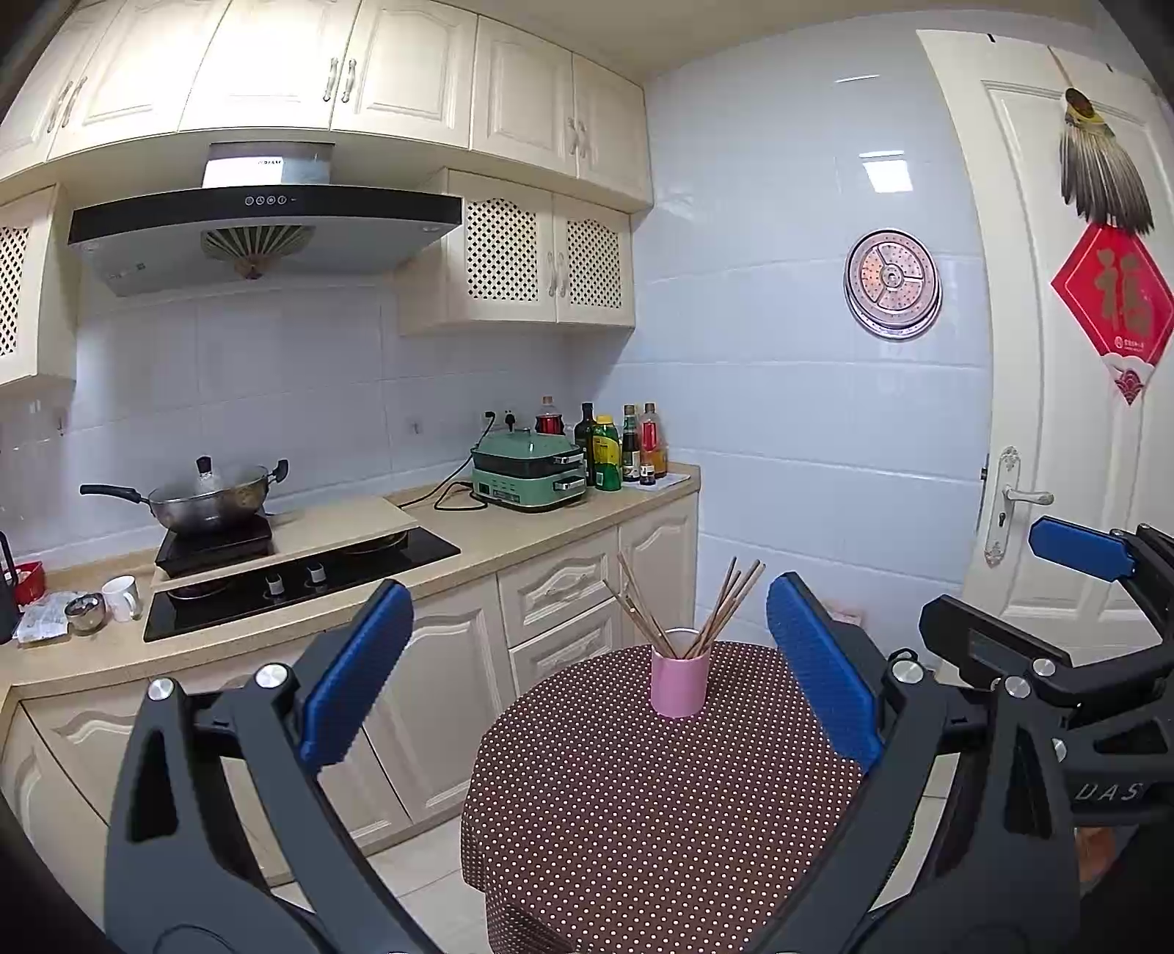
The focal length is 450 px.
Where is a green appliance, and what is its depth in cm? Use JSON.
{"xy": [519, 468], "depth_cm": 124.3}
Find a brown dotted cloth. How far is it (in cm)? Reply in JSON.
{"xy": [617, 829], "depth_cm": 37.2}
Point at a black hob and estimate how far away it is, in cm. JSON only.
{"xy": [283, 584], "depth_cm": 75.9}
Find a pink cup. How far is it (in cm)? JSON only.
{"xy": [679, 680], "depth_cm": 54.4}
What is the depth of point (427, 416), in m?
1.42
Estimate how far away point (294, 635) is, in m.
0.65
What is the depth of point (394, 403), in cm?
133.1
